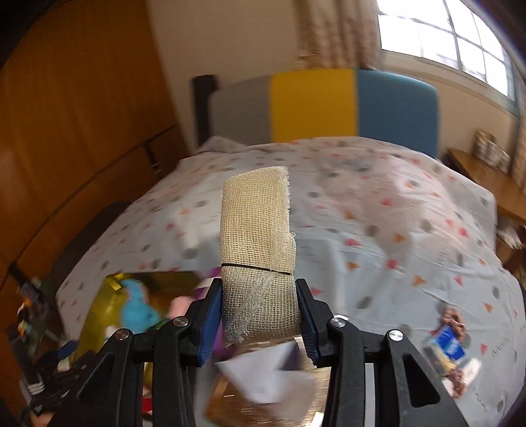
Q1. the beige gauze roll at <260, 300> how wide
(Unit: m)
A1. 0.044 m

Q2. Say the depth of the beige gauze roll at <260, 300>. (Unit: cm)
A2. 10.4 cm

